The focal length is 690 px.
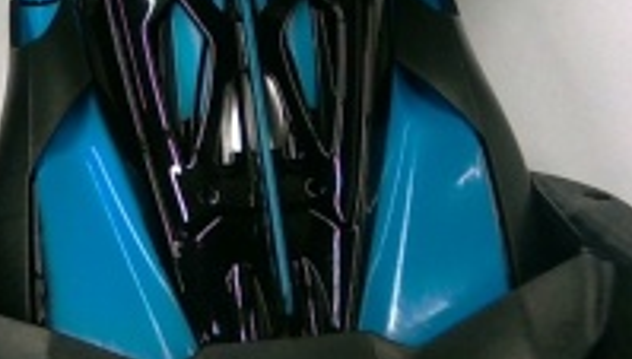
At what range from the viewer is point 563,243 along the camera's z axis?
0.081m

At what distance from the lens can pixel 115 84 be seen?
0.077m

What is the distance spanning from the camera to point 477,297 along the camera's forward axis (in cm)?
7.4

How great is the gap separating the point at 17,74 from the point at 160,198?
24 millimetres

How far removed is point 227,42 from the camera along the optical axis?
0.078m

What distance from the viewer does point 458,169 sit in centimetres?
8.0

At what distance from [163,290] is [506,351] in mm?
33

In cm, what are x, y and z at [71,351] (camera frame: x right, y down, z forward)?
(-2.2, 1.6, 6.0)

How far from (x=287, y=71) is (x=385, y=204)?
0.018 m

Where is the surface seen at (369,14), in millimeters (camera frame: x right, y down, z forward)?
(6, -20, 84)

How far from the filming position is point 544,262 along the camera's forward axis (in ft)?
0.272

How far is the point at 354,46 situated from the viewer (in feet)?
0.269

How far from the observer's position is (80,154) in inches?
2.89
